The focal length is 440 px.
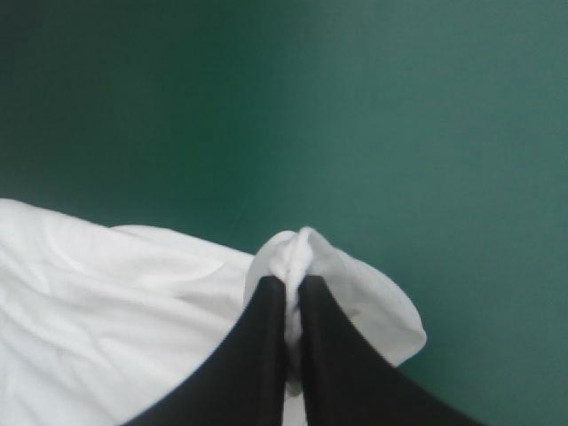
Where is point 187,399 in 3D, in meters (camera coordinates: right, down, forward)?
(-0.014, 0.031, 0.066)

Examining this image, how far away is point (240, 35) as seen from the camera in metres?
0.32

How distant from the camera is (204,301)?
263mm

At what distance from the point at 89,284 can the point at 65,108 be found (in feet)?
0.47

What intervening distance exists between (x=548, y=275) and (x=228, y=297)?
0.18 m

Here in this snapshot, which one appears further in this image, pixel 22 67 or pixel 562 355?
pixel 22 67

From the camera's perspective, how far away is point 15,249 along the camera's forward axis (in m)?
0.30

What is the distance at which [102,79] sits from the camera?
0.34 m

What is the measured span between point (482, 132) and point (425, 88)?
4.4 cm

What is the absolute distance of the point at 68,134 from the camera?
1.088 feet

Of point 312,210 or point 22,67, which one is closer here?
point 312,210

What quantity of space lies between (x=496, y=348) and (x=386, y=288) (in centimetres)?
6.4

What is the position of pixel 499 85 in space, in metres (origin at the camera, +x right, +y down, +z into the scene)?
(0.131, -0.065, 0.268)

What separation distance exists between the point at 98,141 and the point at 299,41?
163mm

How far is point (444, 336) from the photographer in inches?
9.64

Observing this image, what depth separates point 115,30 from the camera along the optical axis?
34.1 centimetres

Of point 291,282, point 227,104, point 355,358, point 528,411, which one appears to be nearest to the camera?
point 355,358

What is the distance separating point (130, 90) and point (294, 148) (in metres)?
0.13

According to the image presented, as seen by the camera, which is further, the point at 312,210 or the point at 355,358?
the point at 312,210

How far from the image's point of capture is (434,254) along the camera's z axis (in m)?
0.26

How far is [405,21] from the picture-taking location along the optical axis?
0.952 ft

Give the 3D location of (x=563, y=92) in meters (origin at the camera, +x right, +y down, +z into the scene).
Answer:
(0.164, -0.058, 0.259)

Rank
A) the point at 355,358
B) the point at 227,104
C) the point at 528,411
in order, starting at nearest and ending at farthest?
the point at 355,358, the point at 528,411, the point at 227,104
